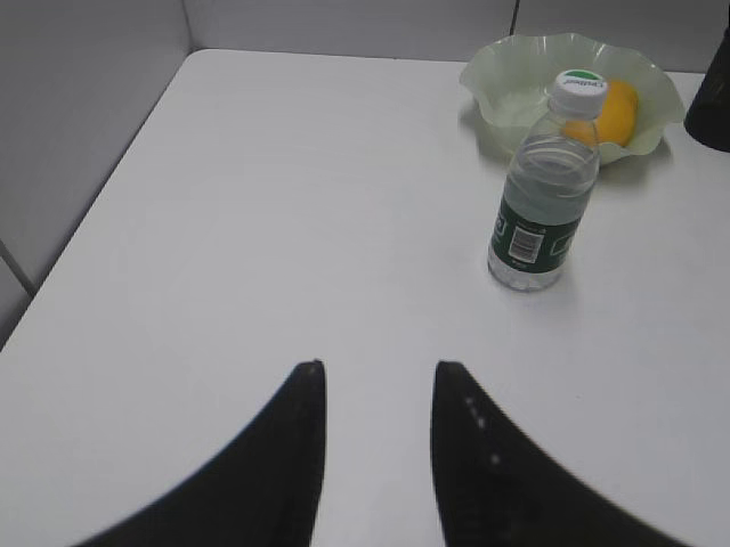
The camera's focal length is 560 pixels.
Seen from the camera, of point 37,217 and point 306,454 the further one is point 37,217.
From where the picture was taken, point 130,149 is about 57 centimeters away.
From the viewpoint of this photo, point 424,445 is 36 centimeters away.
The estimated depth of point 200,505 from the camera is 7 centimeters.
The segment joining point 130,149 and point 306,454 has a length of 55 centimeters.
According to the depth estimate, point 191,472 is 35 centimeters from the camera.
